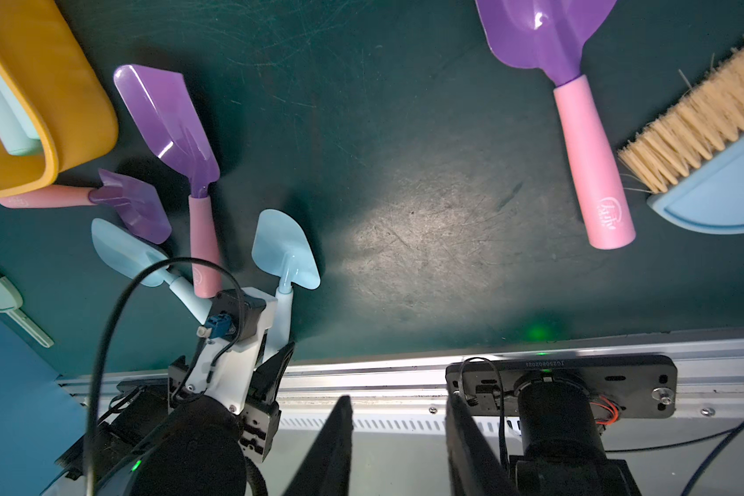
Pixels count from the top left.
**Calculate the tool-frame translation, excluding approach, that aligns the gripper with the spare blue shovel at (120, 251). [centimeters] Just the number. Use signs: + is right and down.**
[-31.6, 6.6]

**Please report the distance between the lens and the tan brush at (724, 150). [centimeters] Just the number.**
17.3

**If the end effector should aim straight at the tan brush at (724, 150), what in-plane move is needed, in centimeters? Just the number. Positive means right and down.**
[19.3, -5.9]

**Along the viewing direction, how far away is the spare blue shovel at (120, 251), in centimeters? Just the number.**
34.0

